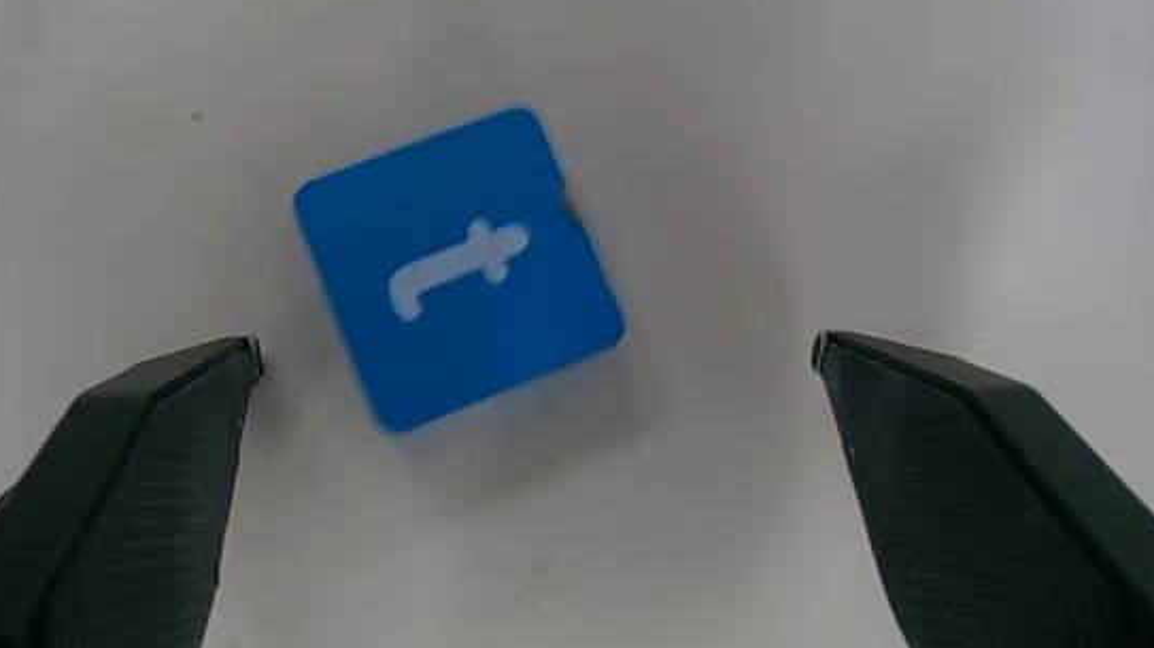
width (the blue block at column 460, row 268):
3.0 centimetres
